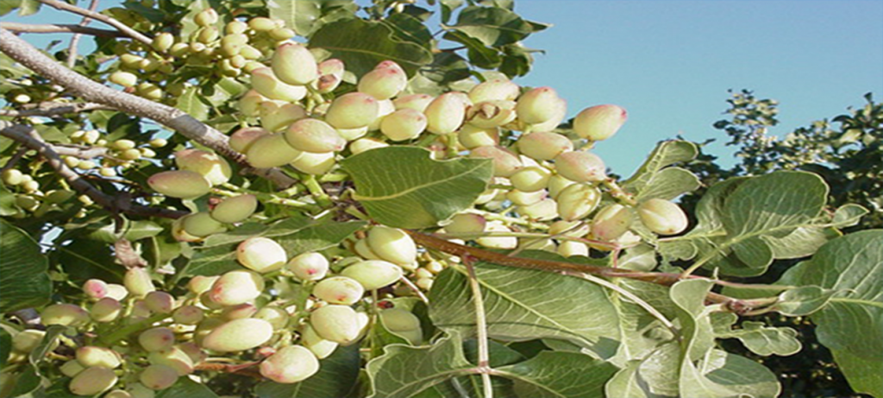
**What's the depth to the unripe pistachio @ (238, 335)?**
16.2 in

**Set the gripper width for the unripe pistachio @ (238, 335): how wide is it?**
0.4 in

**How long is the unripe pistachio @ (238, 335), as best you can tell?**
0.9 in

